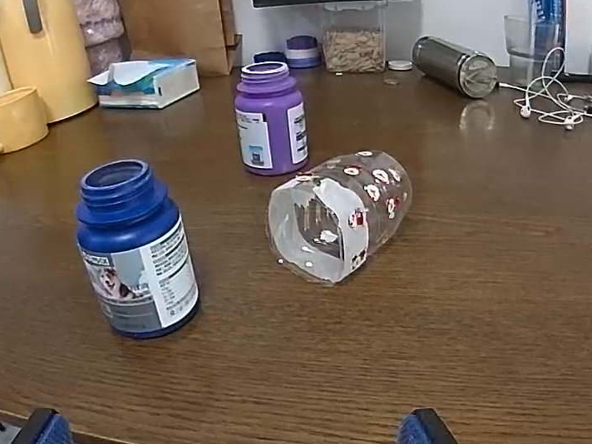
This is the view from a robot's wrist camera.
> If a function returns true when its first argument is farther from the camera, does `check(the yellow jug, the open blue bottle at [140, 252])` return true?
Yes
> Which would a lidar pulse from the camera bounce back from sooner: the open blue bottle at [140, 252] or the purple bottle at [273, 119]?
The open blue bottle
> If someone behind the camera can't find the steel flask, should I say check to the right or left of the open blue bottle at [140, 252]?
Right
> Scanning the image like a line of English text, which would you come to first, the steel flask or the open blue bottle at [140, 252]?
The open blue bottle
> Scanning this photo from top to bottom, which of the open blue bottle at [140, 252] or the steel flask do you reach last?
The open blue bottle
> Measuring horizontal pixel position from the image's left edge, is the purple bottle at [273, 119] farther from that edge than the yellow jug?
Yes
